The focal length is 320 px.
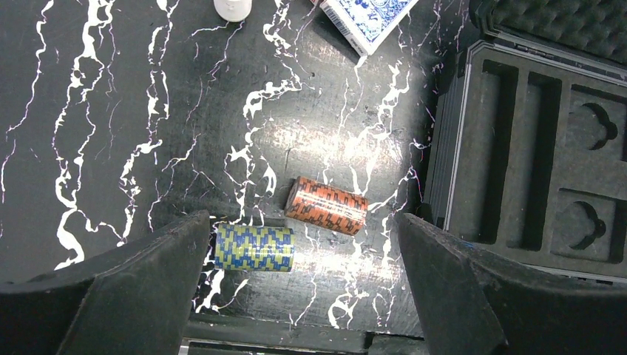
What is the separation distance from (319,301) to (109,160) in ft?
0.776

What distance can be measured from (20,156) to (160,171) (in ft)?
0.372

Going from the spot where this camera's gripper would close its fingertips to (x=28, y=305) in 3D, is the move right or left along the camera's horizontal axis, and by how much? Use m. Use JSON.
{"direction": "left", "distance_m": 0.045}

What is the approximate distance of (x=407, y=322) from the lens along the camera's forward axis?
1.115ft

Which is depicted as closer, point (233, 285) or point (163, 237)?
point (163, 237)

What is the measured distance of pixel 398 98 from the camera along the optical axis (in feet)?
1.102

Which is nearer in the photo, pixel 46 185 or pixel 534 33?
pixel 46 185

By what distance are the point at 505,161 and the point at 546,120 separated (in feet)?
0.237

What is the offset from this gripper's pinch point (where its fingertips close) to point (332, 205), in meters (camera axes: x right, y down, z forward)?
(0.024, 0.005, 0.133)

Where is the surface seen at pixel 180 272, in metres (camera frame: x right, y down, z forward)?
(-0.047, 0.034, 0.117)

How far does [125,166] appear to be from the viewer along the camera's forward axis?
285mm

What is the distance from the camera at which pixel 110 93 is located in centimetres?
28.2

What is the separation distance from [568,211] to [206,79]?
399 mm

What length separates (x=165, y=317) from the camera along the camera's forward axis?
10.6cm

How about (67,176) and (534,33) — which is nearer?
(67,176)

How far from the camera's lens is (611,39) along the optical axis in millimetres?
319

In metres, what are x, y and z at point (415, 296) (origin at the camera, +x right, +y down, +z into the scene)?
(0.043, 0.046, 0.127)

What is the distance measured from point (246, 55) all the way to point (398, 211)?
219 millimetres

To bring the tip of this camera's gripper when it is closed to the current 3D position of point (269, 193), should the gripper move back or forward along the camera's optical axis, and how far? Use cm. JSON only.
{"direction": "forward", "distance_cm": 16.1}

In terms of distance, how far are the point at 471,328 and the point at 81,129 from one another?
1.053ft

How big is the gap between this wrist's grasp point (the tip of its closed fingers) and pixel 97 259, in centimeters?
8.3

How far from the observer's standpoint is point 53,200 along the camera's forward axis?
27.3 cm

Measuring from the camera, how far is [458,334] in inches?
3.59

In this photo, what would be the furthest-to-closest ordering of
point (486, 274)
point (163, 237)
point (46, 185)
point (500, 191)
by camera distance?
point (500, 191)
point (46, 185)
point (163, 237)
point (486, 274)

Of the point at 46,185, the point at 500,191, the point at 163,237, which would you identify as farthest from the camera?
the point at 500,191

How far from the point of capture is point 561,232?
338mm

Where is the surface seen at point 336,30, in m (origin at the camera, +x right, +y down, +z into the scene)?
(0.030, -0.152, 0.322)
